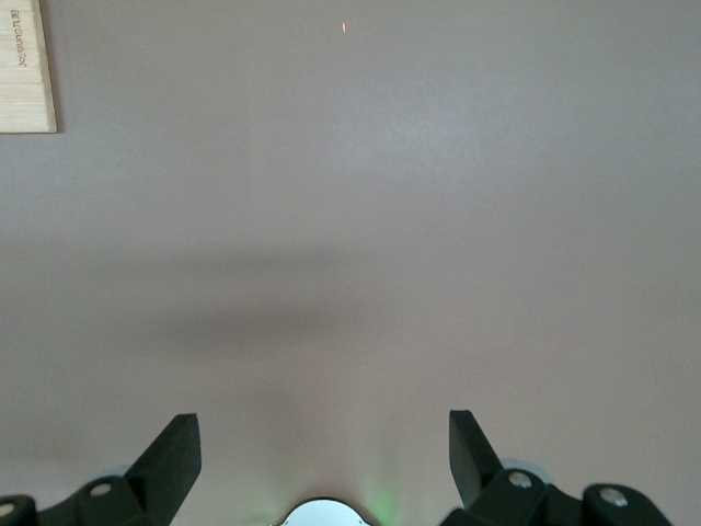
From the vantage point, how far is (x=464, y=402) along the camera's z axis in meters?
0.679

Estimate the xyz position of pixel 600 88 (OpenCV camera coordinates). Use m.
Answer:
(0.343, -0.245, 0.582)

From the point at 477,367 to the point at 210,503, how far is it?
512 mm

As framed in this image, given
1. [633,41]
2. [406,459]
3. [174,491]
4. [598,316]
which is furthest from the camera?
[406,459]

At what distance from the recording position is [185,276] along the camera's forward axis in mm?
649

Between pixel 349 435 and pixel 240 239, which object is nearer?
pixel 240 239

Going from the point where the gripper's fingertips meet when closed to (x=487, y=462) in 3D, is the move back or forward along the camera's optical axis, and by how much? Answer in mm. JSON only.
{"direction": "back", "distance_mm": 49}

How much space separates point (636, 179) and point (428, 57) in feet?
1.135

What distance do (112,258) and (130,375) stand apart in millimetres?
194

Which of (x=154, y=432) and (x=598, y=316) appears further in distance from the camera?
(x=154, y=432)

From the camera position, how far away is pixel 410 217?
2.045ft

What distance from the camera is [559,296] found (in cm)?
64.1

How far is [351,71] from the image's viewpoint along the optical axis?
58.5 centimetres

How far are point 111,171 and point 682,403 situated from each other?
95.5 cm

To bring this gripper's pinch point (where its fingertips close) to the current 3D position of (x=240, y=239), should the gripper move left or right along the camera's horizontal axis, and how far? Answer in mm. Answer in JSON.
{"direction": "left", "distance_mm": 158}

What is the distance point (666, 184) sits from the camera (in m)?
0.605

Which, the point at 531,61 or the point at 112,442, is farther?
the point at 112,442

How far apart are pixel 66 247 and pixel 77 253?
19mm

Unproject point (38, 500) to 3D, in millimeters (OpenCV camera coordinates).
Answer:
(-548, 411, 734)

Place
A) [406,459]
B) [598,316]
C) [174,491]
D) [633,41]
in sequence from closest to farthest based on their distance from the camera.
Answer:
[174,491] → [633,41] → [598,316] → [406,459]

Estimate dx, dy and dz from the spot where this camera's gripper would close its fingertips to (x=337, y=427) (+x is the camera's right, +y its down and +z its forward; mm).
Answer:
(-14, 208, 530)

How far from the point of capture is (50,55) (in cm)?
58.8

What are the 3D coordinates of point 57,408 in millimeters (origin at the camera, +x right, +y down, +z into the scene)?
(-492, 239, 699)

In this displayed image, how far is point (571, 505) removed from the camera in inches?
3.99

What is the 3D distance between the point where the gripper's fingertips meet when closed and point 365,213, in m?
0.480

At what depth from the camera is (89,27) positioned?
0.582 meters

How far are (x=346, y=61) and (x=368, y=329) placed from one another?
0.389 metres
